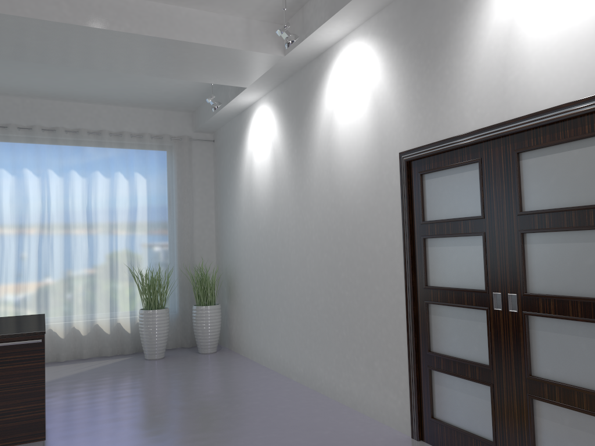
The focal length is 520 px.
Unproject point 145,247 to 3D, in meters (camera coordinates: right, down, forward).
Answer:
(-2.16, 0.35, 7.31)

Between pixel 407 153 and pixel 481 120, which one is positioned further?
pixel 407 153

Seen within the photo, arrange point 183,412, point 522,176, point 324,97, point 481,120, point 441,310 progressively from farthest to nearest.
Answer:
point 324,97 → point 183,412 → point 441,310 → point 481,120 → point 522,176

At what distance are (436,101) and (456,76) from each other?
221 mm

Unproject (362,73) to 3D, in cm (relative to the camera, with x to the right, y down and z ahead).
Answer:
(54, -123, 422)

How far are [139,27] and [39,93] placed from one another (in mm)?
3110

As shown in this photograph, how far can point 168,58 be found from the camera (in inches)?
190

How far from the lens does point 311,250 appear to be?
506cm

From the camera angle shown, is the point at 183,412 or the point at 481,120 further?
the point at 183,412

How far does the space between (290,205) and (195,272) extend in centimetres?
214

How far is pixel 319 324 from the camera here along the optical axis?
4.92 m

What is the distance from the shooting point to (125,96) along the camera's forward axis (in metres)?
6.91

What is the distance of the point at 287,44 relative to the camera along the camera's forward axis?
4.12m

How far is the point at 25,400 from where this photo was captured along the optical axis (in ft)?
11.8

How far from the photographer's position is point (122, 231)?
7.20 meters

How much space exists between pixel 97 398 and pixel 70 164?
3402 millimetres

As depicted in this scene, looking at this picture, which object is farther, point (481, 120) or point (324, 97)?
point (324, 97)

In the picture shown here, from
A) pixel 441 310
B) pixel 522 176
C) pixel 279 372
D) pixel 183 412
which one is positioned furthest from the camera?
pixel 279 372

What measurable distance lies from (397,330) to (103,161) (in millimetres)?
5031

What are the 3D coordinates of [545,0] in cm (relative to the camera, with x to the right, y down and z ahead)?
(129, -116, 269)

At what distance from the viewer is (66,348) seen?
6.78 m

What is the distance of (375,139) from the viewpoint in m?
4.07

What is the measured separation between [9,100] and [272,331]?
4587 mm
